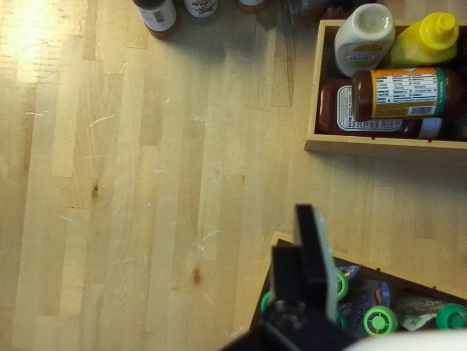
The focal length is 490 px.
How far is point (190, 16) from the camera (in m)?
0.65
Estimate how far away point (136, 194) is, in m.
0.64
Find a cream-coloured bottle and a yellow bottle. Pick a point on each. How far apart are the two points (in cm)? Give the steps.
Cream-coloured bottle: at (364, 39), depth ≈ 50.5 cm
Yellow bottle: at (423, 46), depth ≈ 51.1 cm
Difference across the image ≈ 6.3 cm
Depth difference = 51.1 - 50.5 = 0.6 cm
Straight-line distance = √(difference across the image² + depth difference²) = √(6.3² + 0.6²) = 6.3 cm
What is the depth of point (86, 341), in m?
0.63
